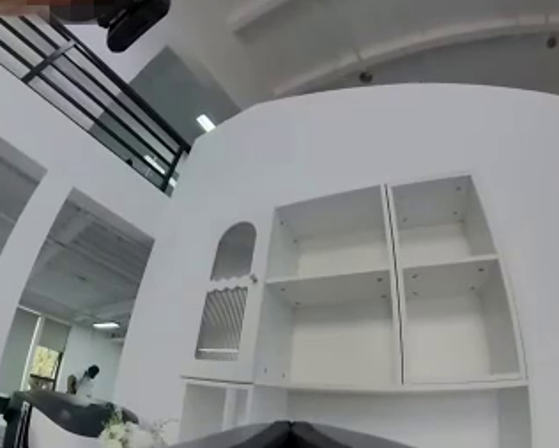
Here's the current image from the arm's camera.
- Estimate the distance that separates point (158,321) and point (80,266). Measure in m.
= 2.80
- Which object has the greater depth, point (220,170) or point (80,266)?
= point (80,266)
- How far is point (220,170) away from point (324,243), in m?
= 1.33
